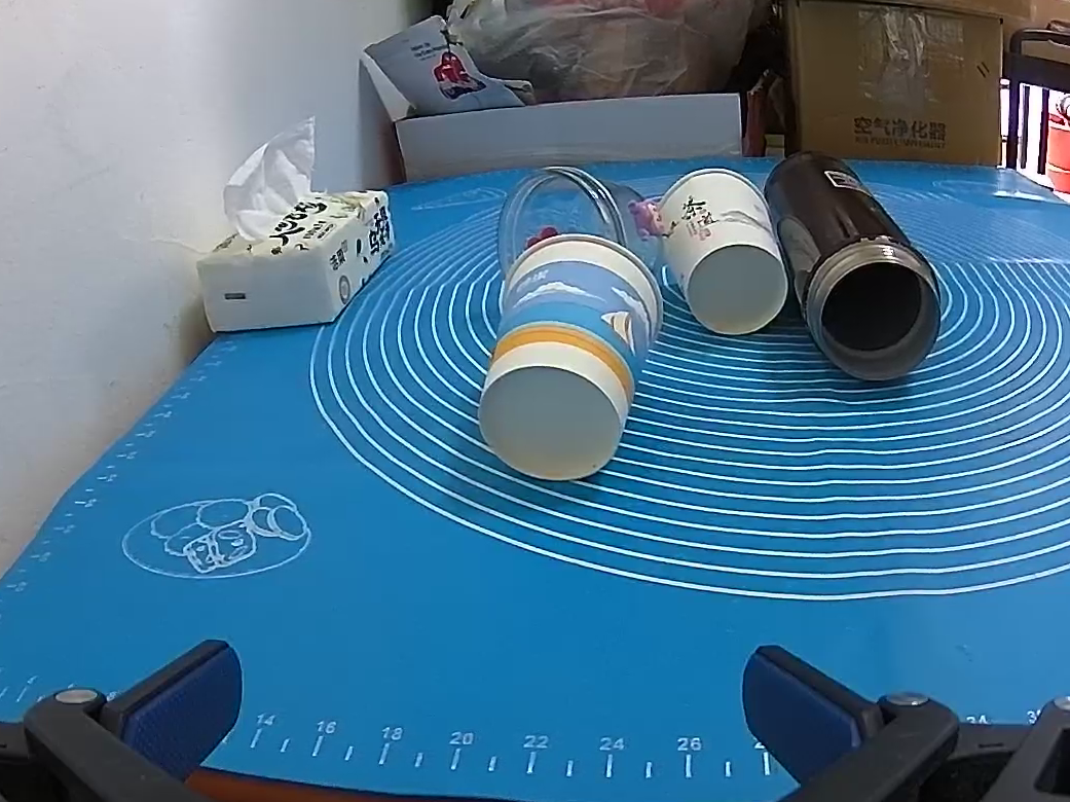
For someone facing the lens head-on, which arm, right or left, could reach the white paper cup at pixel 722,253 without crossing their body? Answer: left
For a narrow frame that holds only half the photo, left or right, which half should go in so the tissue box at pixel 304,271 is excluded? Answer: right
